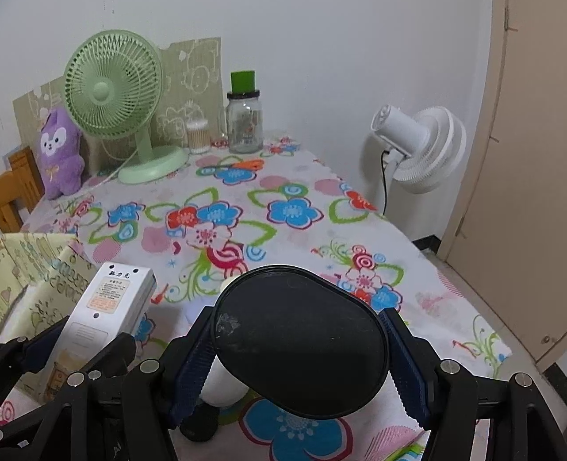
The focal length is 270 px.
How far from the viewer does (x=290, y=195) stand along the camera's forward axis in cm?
44.0

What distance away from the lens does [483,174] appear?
953 mm

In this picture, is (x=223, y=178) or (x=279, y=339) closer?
(x=279, y=339)

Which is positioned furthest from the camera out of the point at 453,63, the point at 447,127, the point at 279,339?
the point at 453,63

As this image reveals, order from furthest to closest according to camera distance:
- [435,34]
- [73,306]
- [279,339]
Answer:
[435,34]
[73,306]
[279,339]

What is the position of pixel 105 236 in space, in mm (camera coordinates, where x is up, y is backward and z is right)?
(-6, -362, -281)

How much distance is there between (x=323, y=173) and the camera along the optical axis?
508mm

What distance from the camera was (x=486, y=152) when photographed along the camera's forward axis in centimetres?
90.5

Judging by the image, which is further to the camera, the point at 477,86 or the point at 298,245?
the point at 477,86

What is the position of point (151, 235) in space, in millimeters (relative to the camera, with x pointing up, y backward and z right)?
(-5, -362, -190)

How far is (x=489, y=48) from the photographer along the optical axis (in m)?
0.68

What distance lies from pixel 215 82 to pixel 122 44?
0.31 meters

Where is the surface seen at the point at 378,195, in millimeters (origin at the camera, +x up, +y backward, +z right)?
(138, -1006, 366)

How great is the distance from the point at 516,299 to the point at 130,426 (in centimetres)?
140.5

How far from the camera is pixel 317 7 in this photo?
542mm

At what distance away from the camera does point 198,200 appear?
1.429 feet

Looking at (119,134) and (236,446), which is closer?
(236,446)

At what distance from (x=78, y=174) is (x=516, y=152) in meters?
1.45

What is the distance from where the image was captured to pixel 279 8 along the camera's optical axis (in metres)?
0.52

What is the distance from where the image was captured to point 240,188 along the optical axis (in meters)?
0.46

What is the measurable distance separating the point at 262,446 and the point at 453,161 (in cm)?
72.8

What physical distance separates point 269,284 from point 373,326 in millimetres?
43

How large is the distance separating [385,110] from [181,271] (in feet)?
2.18
